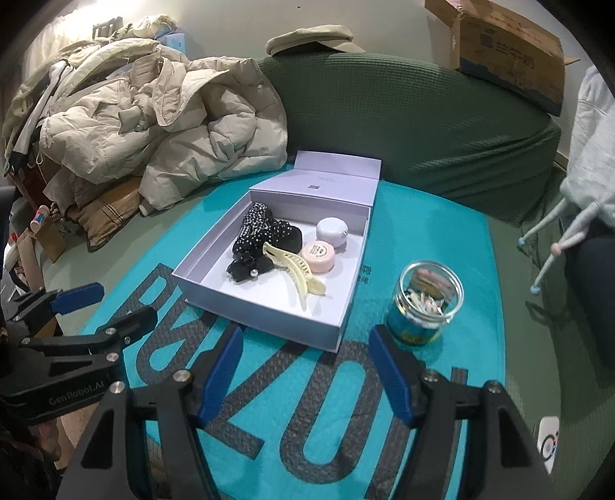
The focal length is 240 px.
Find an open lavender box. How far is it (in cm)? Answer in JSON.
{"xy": [269, 319], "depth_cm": 25.6}
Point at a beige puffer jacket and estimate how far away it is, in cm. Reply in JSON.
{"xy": [173, 123], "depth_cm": 39.6}
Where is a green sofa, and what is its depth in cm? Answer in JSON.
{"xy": [423, 127], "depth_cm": 42.5}
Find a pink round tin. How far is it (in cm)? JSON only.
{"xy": [318, 254], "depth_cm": 33.6}
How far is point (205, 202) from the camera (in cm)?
50.2
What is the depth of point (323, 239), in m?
0.354
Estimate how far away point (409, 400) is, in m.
0.067
